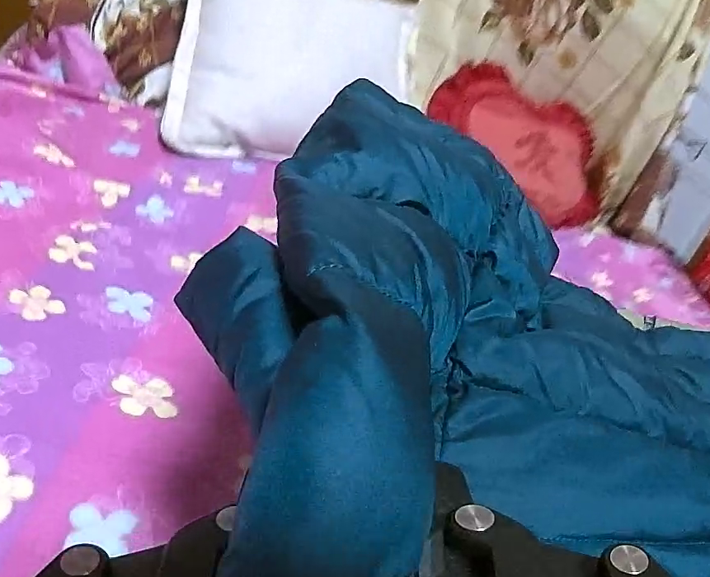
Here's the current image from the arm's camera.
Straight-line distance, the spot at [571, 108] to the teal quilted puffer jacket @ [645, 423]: 41.6 in.
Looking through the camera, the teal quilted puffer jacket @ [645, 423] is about 7.0 in away.
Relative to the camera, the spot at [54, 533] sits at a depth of 7.8 in.
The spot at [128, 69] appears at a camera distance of 27.2 in.
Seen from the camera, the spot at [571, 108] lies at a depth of 41.1 in.
